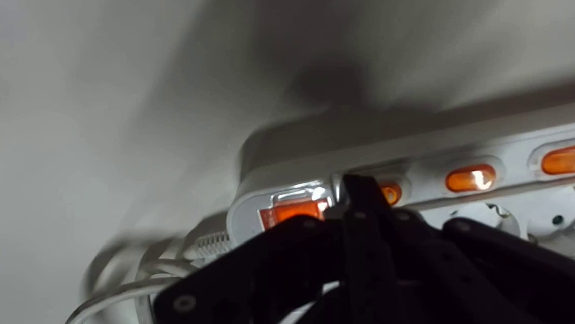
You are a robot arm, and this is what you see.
**Please verify whether the lens is less than 3 inches from the point at (536, 97).**
No

**does the point at (106, 142) exceed 14 inches in distance from the camera**
No

**Estimate the true distance between the point at (536, 97) and the point at (244, 188). (Unit: inches)**
6 inches

**Is the point at (244, 188) farther from the camera than the point at (190, 181), or is it the other way around?**
The point at (190, 181)

**Can you tell if the point at (539, 81) is closer to the camera than the point at (59, 148)?**
Yes

